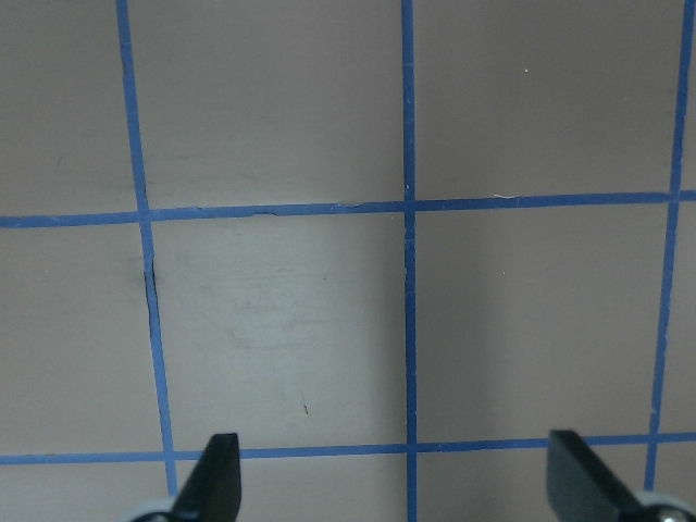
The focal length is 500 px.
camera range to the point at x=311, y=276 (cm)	46.6
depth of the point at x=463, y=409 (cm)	49.1
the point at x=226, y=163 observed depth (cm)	44.7
